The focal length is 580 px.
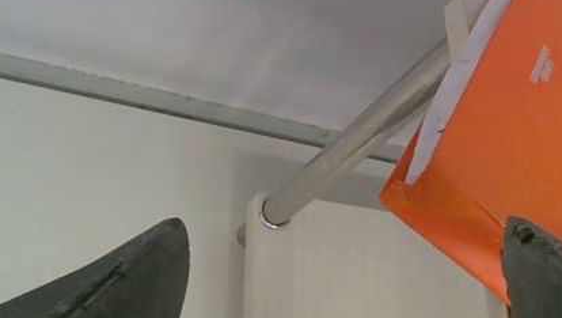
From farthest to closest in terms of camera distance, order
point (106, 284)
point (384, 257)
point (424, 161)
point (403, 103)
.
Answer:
point (384, 257), point (403, 103), point (424, 161), point (106, 284)

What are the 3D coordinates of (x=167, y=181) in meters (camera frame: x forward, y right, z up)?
(0.557, -0.103, -0.021)

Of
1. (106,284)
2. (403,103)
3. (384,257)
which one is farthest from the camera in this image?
(384,257)

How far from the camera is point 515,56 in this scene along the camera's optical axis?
22.7 centimetres

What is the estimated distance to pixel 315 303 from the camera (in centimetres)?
49.5

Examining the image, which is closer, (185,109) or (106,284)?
(106,284)

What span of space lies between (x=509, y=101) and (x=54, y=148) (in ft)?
1.378

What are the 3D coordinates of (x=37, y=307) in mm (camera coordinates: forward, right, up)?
(94, -37, -23)

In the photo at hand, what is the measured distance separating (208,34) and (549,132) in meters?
0.363

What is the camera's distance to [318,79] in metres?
0.587

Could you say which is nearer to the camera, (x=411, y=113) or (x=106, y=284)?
(x=106, y=284)

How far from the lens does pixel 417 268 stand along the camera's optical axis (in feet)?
1.818

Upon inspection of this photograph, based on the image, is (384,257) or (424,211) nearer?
(424,211)

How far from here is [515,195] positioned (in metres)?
0.197

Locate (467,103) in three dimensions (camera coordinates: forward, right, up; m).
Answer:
(0.206, 0.068, 0.020)

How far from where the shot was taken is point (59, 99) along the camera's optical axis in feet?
1.798

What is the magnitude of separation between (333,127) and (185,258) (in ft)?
1.724

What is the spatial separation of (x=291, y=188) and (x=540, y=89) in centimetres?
26.4

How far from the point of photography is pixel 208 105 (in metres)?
0.617

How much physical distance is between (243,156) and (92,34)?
179mm

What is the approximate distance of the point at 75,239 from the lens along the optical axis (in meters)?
0.503

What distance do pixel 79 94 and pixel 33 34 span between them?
0.214 feet

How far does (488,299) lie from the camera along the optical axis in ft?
0.730
